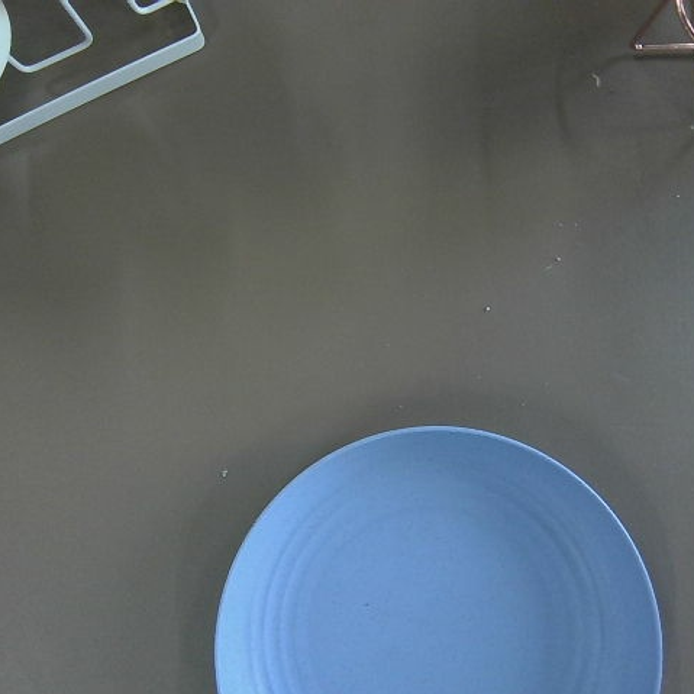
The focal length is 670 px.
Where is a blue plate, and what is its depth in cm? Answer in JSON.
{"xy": [441, 573], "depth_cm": 36.8}
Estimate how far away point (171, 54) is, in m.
0.378
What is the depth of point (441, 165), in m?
0.381
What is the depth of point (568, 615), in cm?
36.5
